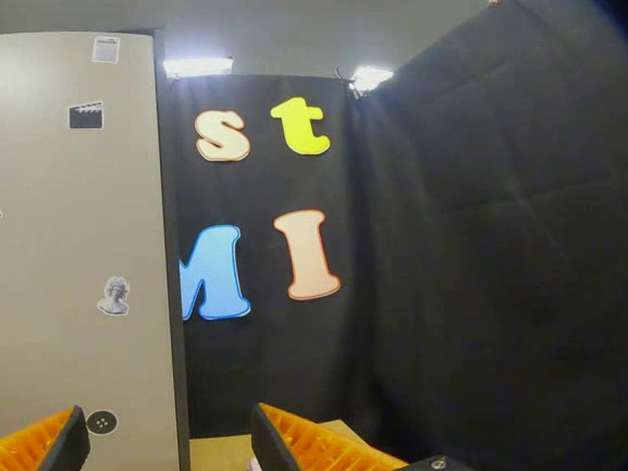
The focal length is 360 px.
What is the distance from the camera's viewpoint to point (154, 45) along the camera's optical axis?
39.8cm

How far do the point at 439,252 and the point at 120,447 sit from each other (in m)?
0.901

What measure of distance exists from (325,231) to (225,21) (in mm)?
1985

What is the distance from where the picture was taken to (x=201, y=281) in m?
0.935

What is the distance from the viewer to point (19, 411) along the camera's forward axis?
22.8 centimetres

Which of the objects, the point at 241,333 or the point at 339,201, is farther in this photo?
the point at 339,201

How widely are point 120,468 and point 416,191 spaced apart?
104.3 cm

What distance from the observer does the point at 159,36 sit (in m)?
0.409

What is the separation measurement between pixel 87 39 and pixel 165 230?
0.321 meters

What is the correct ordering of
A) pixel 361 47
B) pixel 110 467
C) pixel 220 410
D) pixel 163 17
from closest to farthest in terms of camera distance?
1. pixel 110 467
2. pixel 220 410
3. pixel 163 17
4. pixel 361 47

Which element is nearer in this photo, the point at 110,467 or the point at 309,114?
the point at 110,467

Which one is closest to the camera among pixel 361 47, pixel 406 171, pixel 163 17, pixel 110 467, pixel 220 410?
pixel 110 467

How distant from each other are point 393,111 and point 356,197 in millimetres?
374

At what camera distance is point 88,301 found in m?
0.305

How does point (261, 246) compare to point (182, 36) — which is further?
point (182, 36)

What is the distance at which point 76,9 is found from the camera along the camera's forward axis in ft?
4.884

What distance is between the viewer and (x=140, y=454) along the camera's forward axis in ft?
1.061

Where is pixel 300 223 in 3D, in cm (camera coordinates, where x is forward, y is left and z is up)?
(109.7, 4.0, 4.2)

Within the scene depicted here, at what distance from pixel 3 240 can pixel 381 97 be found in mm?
1259

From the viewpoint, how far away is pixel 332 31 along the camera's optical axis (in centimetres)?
221.6

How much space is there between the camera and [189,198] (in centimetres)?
98.8

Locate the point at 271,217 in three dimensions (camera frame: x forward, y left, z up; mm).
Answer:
(1069, 130, 64)

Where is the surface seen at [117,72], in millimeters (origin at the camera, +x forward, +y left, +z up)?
(351, 227, 249)
